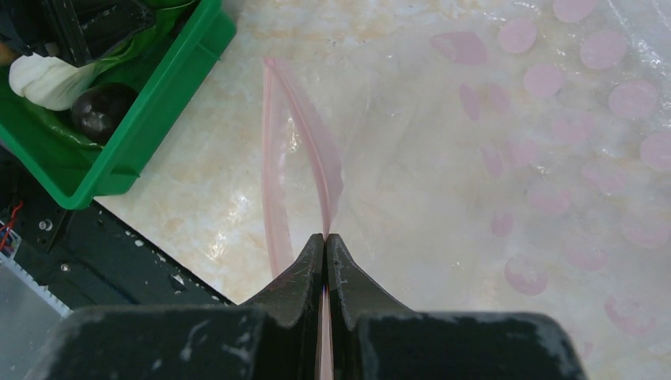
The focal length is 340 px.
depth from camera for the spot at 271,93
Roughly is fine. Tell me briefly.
It's about 33 centimeters away.
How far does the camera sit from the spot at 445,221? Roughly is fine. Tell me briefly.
I'd say 29 centimeters.
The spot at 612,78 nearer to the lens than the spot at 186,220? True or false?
true
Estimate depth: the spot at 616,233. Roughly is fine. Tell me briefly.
Close to 25 centimeters.
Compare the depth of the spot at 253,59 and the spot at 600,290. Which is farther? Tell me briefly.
My answer is the spot at 253,59.
